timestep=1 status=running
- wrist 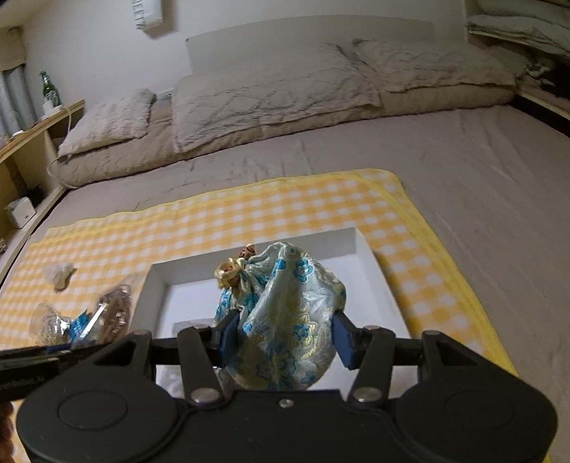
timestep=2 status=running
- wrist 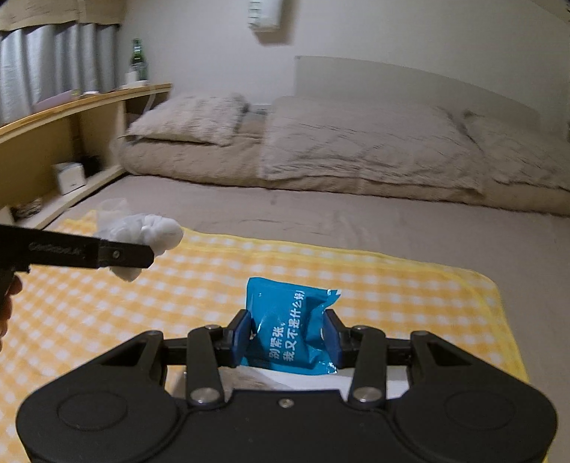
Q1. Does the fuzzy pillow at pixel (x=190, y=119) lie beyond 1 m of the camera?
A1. nope

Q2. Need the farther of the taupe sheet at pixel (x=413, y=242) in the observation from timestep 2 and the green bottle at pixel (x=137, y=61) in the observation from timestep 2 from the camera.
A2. the green bottle

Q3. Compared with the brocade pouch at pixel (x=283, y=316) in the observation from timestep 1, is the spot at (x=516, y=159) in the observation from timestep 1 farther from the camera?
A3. yep

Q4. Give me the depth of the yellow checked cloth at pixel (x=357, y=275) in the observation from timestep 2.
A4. 0.462 m

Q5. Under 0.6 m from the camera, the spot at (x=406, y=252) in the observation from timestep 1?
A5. yep

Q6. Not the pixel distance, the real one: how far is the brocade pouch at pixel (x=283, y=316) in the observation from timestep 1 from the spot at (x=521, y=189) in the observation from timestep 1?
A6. 0.648 m

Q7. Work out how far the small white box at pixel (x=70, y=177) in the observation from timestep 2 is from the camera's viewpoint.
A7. 0.688 m

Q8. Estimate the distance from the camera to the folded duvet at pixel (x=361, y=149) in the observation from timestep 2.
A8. 0.768 m

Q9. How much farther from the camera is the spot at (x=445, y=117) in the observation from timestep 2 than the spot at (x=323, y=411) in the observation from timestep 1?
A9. 0.796 m

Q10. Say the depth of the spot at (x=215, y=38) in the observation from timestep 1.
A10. 0.944 m

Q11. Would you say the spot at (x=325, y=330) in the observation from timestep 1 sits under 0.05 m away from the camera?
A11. nope

